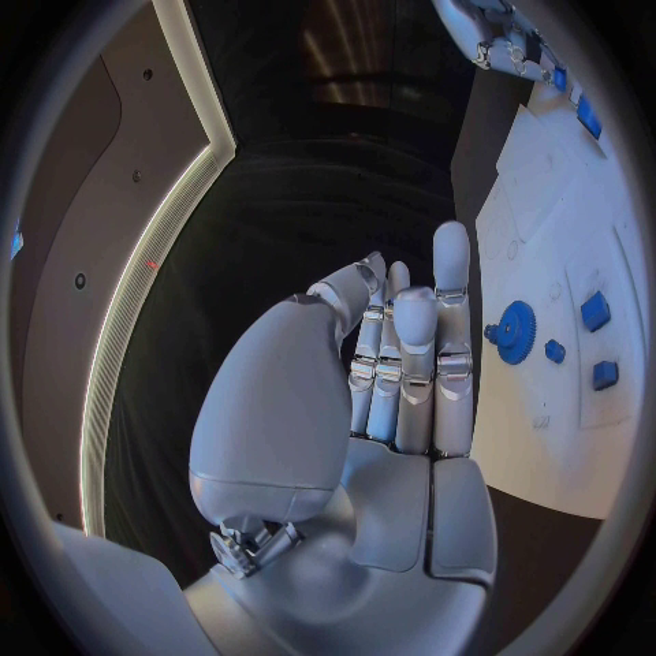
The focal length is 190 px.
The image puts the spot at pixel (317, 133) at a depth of 37.1 inches.
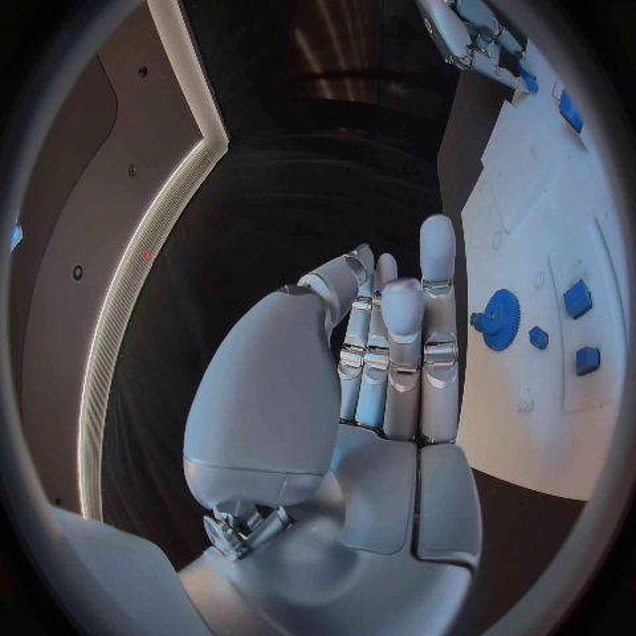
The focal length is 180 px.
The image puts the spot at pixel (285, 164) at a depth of 34.8 inches.
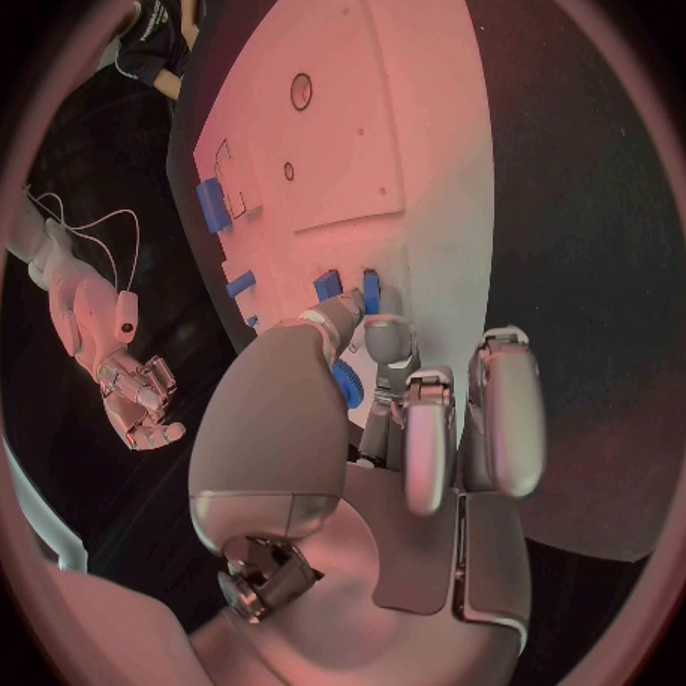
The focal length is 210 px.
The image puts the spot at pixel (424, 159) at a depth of 3.5 inches.
